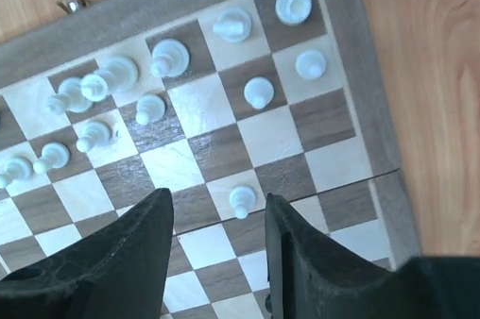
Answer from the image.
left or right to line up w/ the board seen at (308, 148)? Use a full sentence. In the photo, the board seen at (308, 148) is found to the right of the gripper.
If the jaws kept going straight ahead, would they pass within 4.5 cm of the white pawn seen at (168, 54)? yes
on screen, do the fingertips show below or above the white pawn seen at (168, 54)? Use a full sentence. The fingertips appear below the white pawn seen at (168, 54) in the image.
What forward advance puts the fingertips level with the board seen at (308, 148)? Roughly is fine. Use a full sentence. The remaining forward travel before the fingers are even with the board seen at (308, 148) is 7 cm.
